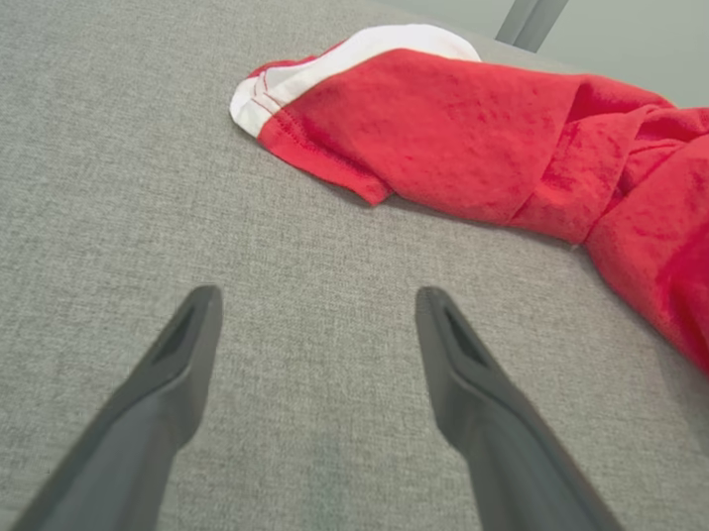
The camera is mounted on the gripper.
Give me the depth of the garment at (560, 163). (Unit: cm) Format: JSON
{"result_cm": 21.3}
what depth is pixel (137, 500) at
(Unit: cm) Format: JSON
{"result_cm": 6.4}
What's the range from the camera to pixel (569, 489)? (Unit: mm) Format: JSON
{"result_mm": 63}
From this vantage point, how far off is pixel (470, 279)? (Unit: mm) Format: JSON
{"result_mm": 193}
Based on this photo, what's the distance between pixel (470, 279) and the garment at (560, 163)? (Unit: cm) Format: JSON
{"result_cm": 6.7}
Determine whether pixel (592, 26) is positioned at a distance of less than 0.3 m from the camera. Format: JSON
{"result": false}
